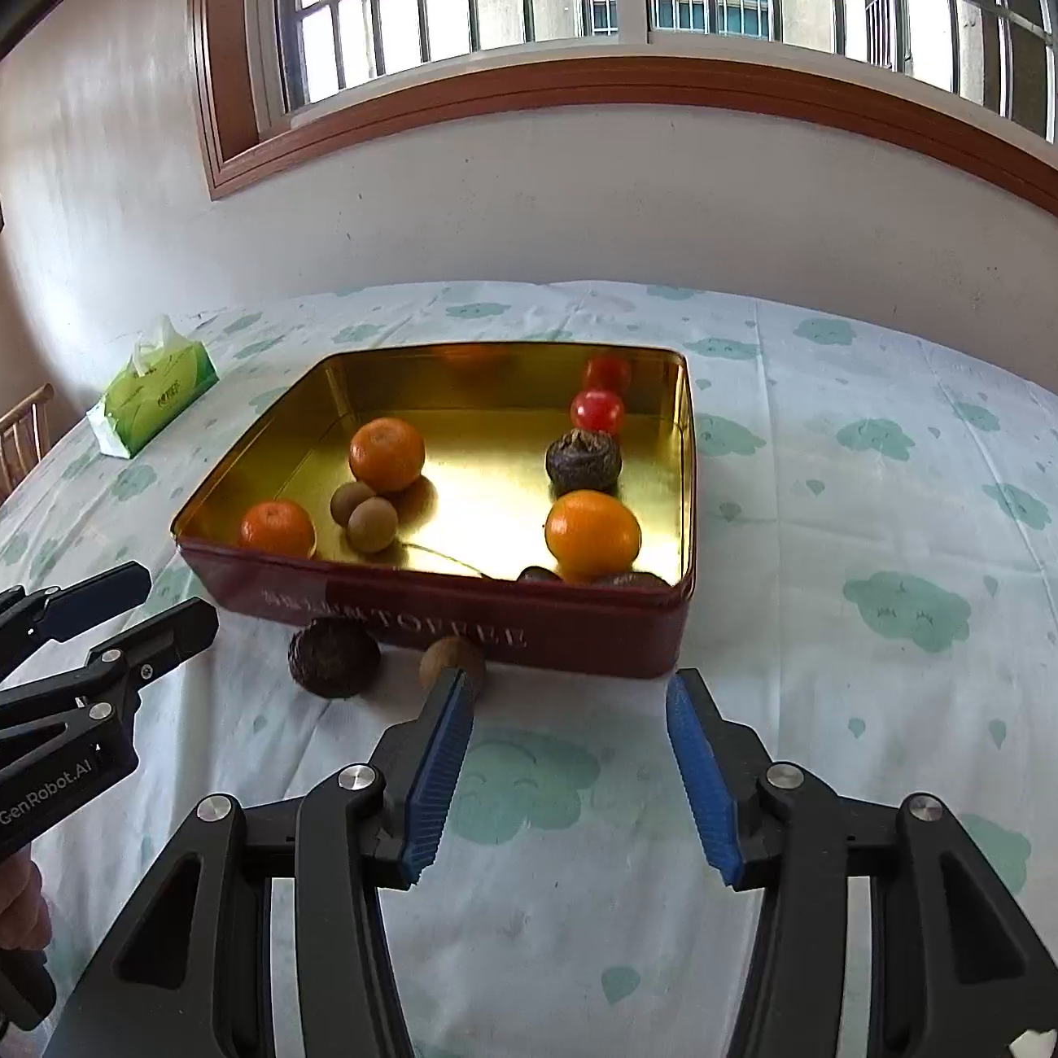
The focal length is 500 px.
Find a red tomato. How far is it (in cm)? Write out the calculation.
Position in the image: (596, 409)
Endpoints: (572, 405), (624, 414)
Apparent size = sqrt((624 - 572)^2 + (414 - 405)^2) = 53 px
Actual size: about 3.0 cm
Depth = focal length * actual size / apparent size = 500 * 3.0 / 53 = 28.3 cm
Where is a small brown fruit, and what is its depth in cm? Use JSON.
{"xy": [374, 523], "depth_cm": 22.2}
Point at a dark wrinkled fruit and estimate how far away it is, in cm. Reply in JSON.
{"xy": [334, 659], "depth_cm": 17.1}
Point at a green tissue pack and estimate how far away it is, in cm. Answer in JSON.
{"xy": [171, 369], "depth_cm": 35.2}
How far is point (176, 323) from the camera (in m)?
0.84
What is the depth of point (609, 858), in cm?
13.9
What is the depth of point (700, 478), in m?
0.26
